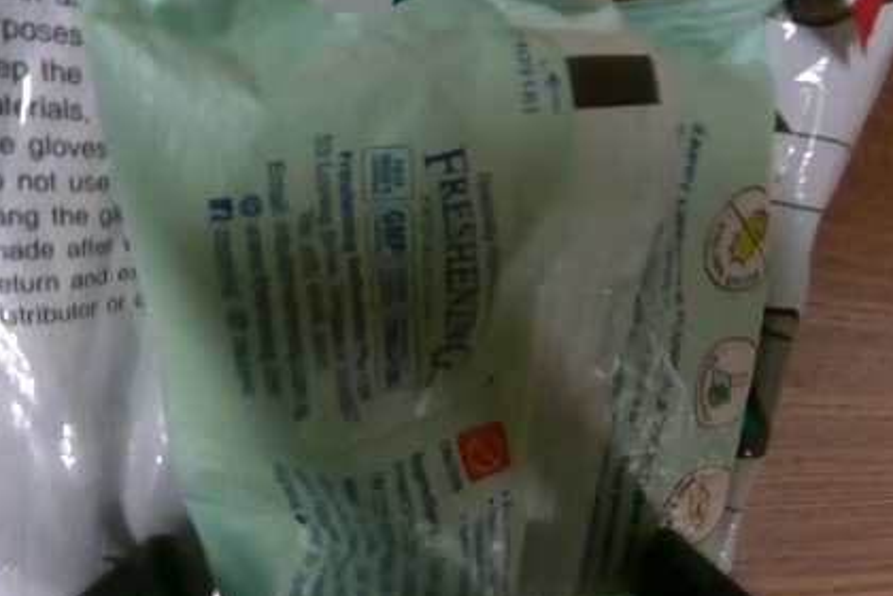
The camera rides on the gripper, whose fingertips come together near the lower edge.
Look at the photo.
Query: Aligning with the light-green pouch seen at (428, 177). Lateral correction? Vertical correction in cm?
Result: Move 0.1 centimetres right and 5.7 centimetres up.
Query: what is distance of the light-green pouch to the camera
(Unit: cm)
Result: Approximately 6.4 centimetres.
